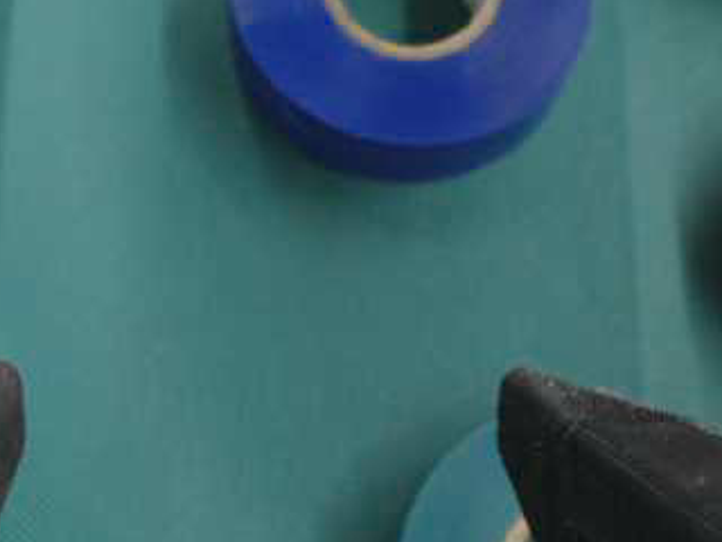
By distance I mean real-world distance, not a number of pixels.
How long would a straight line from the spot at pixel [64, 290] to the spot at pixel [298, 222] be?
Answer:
About 50 mm.
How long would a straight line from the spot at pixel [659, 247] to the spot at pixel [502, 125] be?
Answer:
About 43 mm.
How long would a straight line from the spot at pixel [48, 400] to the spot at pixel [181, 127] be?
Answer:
About 65 mm.
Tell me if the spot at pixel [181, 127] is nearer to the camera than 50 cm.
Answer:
Yes.
